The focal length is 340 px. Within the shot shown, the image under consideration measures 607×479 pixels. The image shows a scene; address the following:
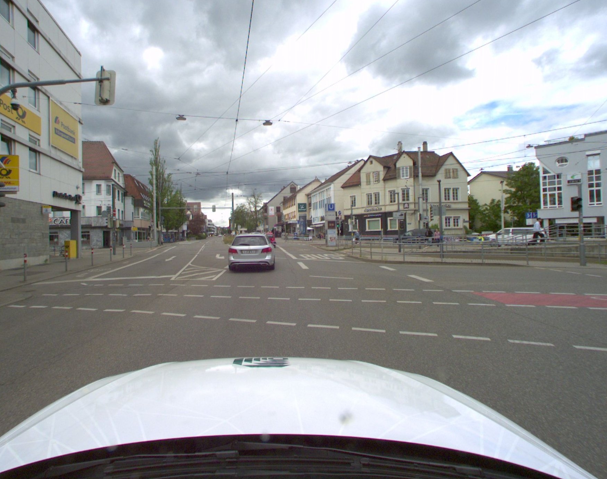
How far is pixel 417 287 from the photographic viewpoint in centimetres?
934

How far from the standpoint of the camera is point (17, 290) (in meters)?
9.05

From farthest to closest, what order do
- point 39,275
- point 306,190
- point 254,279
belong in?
point 306,190 → point 39,275 → point 254,279

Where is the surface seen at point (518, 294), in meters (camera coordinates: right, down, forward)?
(4.80, 1.22, 8.56)

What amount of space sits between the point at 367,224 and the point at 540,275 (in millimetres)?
41233

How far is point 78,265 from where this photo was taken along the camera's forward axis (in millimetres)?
16420

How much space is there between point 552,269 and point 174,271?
14.2m

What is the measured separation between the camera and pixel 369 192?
173ft

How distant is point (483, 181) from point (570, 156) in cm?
2340

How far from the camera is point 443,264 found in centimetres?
1558

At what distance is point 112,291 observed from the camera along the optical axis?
8.57m

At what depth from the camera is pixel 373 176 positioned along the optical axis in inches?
2050

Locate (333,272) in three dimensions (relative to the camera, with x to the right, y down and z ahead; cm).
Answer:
(95, 116, 1240)

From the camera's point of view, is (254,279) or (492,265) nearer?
(254,279)

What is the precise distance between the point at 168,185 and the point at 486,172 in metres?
57.0

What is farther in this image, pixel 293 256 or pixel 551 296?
pixel 293 256

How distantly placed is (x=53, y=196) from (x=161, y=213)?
3979 cm

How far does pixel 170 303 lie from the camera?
692 centimetres

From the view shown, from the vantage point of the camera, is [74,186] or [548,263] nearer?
[548,263]

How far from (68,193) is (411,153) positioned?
44.6m

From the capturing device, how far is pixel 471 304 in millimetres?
7393

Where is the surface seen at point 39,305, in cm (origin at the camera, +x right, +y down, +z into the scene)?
(-594, 148, 682)

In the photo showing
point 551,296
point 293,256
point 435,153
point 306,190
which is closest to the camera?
point 551,296
